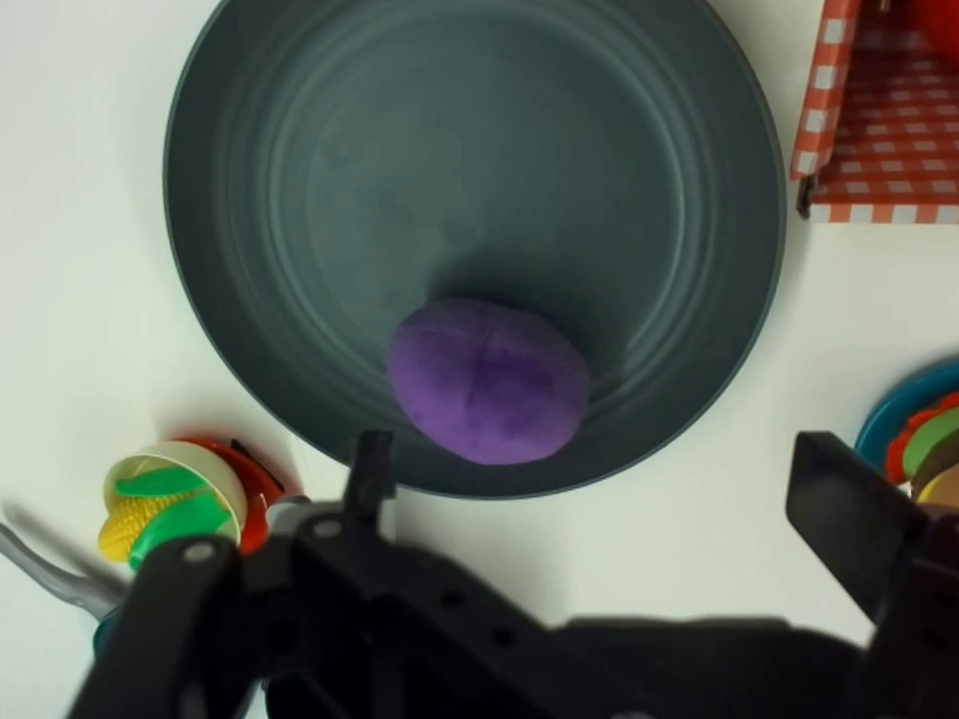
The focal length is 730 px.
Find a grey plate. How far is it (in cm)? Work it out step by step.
Position in the image: (465, 150)
Endpoints: (172, 249), (784, 249)
Size in the image = 784 - 172 = 612 px
Actual size ≈ 25.6 cm
Depth = focal length · actual size / size in the image = 730 · 25.6 / 612 = 30.5 cm
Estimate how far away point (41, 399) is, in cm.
44.0
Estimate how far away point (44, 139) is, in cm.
35.7
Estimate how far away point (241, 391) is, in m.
0.405
